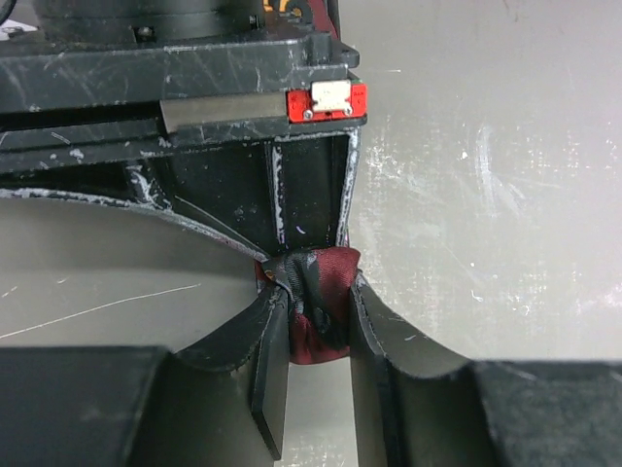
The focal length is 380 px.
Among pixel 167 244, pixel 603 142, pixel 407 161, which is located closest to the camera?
pixel 167 244

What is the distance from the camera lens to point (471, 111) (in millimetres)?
191

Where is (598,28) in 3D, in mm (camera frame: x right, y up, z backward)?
(156, 113, -208)

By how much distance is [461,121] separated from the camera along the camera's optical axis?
0.623 ft

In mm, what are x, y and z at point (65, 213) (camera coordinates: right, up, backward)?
(-104, 9, -156)

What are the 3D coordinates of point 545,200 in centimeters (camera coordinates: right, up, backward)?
(12.0, 1.7, -19.7)

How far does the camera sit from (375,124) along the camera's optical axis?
0.182m

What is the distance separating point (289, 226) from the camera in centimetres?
13.4

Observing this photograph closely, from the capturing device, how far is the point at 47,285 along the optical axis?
15.3 centimetres

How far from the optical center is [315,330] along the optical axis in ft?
0.436

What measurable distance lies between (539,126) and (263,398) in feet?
0.647

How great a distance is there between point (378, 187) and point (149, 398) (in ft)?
0.510

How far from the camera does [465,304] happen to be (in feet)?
0.610

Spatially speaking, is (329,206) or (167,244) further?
(167,244)

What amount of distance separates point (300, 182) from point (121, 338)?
10.3 cm

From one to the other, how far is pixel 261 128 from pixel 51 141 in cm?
4.9

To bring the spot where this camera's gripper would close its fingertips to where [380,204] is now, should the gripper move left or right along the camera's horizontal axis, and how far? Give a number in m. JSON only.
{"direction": "right", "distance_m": 0.030}

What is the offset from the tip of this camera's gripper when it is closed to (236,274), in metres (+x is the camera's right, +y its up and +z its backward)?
(-0.036, 0.001, -0.018)

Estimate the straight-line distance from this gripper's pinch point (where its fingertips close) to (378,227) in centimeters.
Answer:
4.7

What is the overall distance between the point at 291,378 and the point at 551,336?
0.135m

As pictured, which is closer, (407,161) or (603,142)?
(407,161)

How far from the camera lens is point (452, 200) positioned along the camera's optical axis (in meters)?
0.187

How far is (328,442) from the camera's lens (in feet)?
0.561

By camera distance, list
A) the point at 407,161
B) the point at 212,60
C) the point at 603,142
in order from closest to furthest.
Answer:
the point at 212,60, the point at 407,161, the point at 603,142

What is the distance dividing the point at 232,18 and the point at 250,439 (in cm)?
8.9

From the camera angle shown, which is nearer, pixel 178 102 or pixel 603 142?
pixel 178 102

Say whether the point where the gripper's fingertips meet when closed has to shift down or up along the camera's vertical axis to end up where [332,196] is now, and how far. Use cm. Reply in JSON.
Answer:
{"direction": "up", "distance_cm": 3.2}
